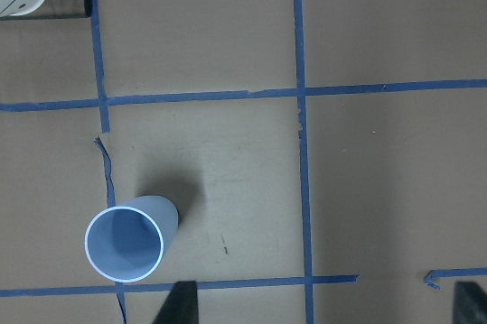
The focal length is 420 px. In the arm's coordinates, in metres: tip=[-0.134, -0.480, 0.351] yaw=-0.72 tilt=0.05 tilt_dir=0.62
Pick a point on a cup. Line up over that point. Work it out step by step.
Cup: at (129, 236)
Going straight down, the gripper lands at: (298, 170)
Gap right in the image ≈ -0.203 m
Gap up in the image ≈ -0.073 m
Image right, in the arm's axes = (cos(yaw), sin(yaw)) = (cos(-0.72), sin(-0.72)) = (0.752, -0.659)
Image up, in the arm's axes = (-sin(yaw), cos(yaw)) = (0.659, 0.752)
Move = gap right × image right + gap up × image up = -0.203 × (0.752, -0.659) + (-0.073) × (0.659, 0.752) = (-0.201, 0.079) m
Target = tip + move = (-0.134, -0.480) + (-0.201, 0.079) = (-0.335, -0.401) m
Length of the move = √((-0.201)² + 0.079²) = 0.216 m
Lined up already (within 0.02 m)? 0.216 ≥ 0.02, so no
